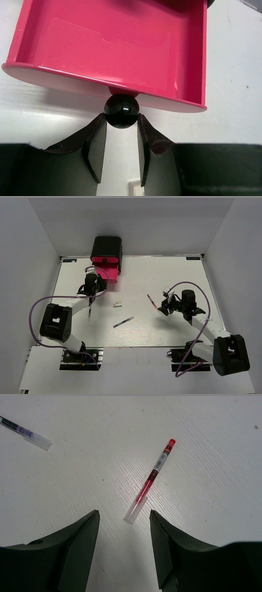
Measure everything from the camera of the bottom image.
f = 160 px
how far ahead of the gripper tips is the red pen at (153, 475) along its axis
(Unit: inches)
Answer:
3.4 inches from the fingertips.
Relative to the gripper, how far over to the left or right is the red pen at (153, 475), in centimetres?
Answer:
My estimate is 3.8 centimetres to the right.
